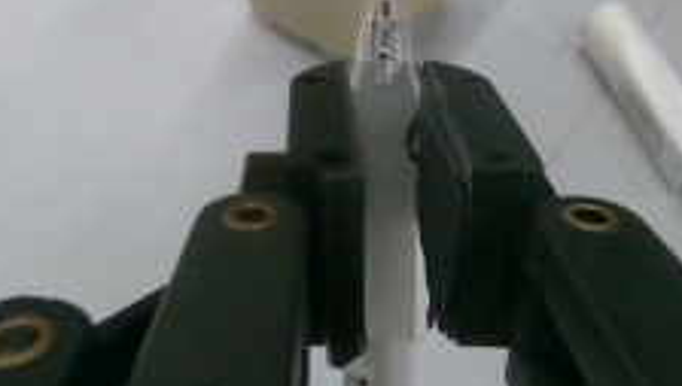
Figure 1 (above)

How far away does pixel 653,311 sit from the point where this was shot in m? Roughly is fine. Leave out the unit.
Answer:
0.07
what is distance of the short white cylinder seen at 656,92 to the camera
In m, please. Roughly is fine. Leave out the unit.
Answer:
0.26
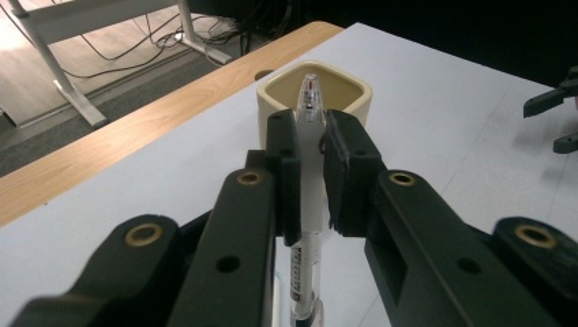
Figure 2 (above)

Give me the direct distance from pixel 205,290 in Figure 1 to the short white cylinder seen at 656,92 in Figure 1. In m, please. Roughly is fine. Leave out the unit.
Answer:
0.25
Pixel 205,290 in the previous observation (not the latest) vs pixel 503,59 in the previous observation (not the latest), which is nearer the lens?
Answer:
pixel 205,290 in the previous observation (not the latest)
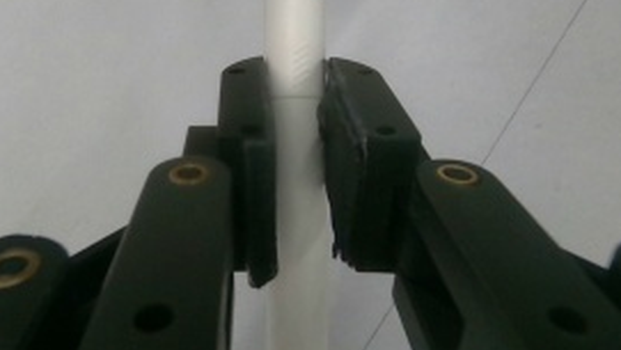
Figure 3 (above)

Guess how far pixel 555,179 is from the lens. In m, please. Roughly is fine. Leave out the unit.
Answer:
0.16
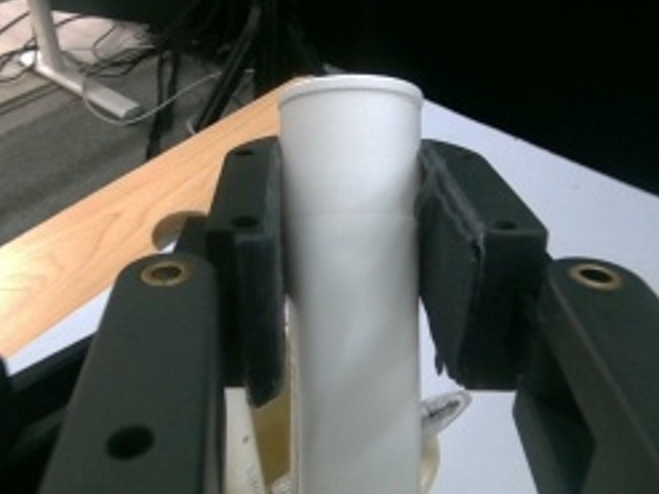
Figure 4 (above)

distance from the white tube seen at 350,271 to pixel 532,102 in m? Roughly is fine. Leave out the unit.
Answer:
1.17
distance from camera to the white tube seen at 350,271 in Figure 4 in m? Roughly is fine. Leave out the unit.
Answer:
0.09
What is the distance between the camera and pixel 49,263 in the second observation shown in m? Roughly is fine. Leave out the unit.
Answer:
0.25
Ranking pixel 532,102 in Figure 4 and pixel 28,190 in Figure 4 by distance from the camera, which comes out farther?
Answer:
pixel 28,190 in Figure 4
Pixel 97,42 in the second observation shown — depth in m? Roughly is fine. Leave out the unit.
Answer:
1.86
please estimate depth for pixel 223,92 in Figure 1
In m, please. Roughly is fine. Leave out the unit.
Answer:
0.30
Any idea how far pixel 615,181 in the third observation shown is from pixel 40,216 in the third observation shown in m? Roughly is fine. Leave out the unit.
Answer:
0.18
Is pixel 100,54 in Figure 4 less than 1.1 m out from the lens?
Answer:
Nope.
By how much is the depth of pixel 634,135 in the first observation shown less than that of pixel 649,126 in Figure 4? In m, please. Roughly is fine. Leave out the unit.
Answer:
0.78
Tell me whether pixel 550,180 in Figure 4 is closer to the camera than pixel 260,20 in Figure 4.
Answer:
Yep.
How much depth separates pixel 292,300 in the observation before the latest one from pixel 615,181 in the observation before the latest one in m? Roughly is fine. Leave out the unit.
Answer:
0.07
